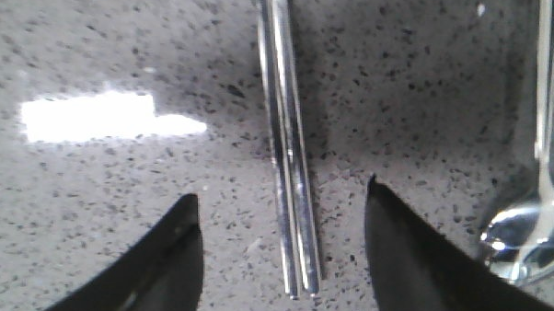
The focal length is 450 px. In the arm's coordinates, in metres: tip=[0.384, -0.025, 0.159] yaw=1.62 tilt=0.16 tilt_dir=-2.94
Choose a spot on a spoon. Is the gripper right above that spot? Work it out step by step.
Spoon: pixel (526, 242)
Spot straight below the gripper: (288, 160)
Offset right in the image ≈ 0.086 m
Offset up in the image ≈ -0.033 m
Image right, in the arm's axes = (cos(yaw), sin(yaw)) = (cos(1.62), sin(1.62)) = (-0.049, 0.999)
Image up, in the arm's axes = (-sin(yaw), cos(yaw)) = (-0.999, -0.049)
Move = offset right × image right + offset up × image up = 0.086 × (-0.049, 0.999) + (-0.033) × (-0.999, -0.049) = (0.029, 0.088) m
New position = tip + move = (0.384, -0.025) + (0.029, 0.088) = (0.413, 0.063) m
Distance to move = √(0.029² + 0.088²) = 0.093 m
Lined up (within 0.02 m)? 0.093 ≥ 0.02, so no
